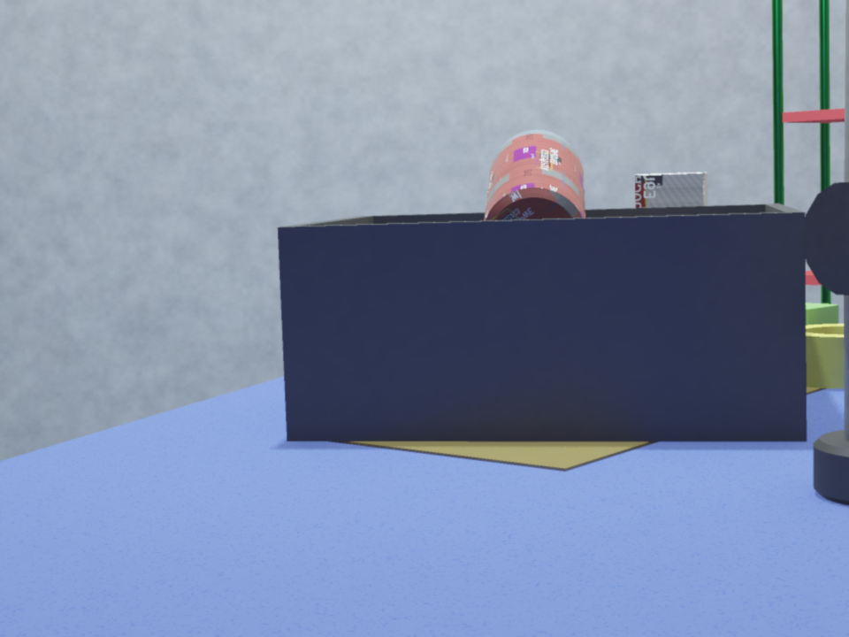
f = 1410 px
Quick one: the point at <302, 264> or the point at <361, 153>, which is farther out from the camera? point at <361, 153>
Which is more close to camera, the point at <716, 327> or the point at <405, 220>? point at <716, 327>
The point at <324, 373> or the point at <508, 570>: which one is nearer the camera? point at <508, 570>
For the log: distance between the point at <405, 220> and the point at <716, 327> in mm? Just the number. 416
